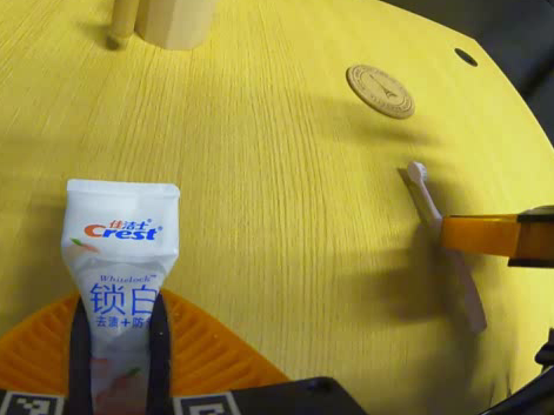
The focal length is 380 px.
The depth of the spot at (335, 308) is 9.6 in.
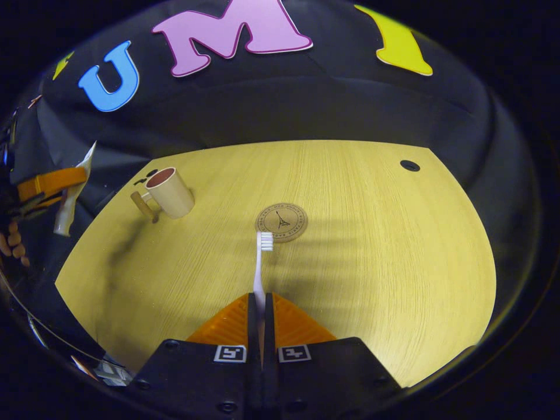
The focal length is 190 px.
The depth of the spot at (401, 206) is 11.9 in.
